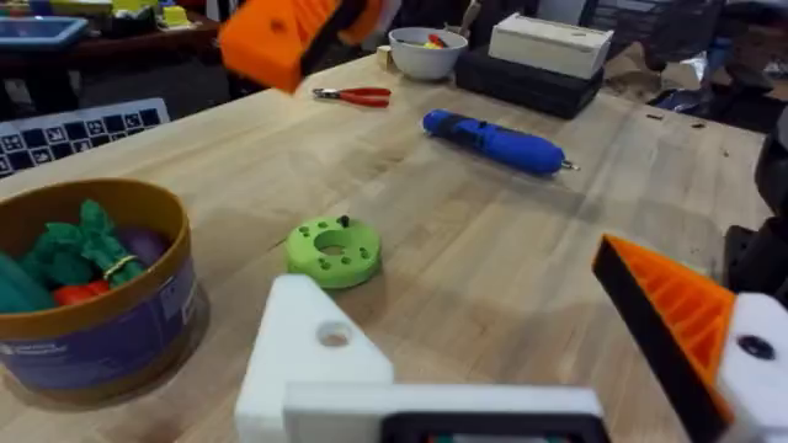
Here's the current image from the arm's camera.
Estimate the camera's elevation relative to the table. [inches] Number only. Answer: 11.1
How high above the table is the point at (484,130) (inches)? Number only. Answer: 1.4
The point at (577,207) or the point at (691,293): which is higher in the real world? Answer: point at (691,293)
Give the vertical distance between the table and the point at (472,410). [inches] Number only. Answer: 8.3
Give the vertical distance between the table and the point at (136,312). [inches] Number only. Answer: 3.0
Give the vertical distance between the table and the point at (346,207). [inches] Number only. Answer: 0.0
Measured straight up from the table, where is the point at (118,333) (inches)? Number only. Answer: 2.6
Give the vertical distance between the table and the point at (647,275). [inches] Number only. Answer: 7.6
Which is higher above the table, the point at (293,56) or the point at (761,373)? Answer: point at (293,56)
